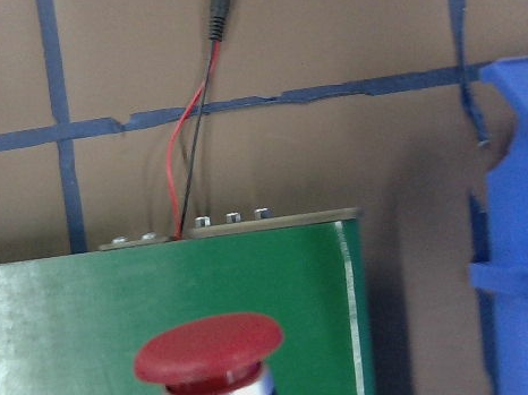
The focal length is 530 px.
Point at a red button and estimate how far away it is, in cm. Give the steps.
Pixel: (210, 355)
Edge pixels: (136, 374), (282, 338)
Apparent size = √((282 − 136)² + (374 − 338)²) = 150 px
Physical size ≈ 4.2 cm
Depth = focal length × physical size ÷ apparent size = 530 × 4.2 ÷ 150 = 14.8 cm
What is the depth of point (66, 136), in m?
0.318
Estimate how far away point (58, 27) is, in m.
0.314
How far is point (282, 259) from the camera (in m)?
0.249
